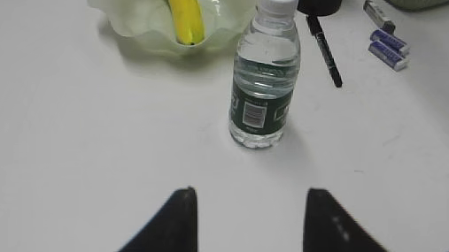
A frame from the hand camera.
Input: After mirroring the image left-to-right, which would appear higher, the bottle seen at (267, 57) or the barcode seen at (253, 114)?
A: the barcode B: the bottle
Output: B
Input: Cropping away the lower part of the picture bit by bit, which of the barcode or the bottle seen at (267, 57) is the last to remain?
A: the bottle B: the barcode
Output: A
